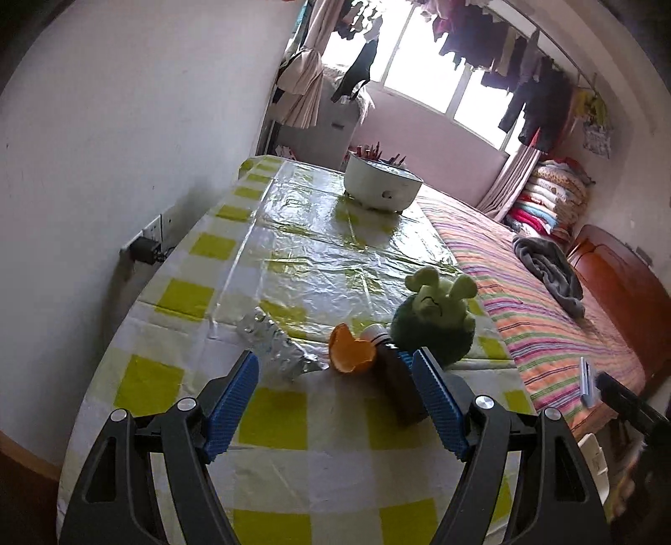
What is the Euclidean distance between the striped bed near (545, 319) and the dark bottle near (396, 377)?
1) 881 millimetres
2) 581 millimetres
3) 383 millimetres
2
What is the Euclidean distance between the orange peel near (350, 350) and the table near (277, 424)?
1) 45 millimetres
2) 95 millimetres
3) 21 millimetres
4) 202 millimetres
2
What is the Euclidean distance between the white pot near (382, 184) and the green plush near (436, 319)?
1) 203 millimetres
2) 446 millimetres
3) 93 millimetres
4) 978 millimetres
2
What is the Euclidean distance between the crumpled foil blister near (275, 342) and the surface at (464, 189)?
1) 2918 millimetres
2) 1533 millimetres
1
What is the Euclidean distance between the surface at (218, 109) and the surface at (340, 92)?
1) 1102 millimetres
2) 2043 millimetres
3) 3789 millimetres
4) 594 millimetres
1
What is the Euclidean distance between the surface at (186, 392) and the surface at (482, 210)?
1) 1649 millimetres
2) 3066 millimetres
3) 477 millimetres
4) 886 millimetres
2
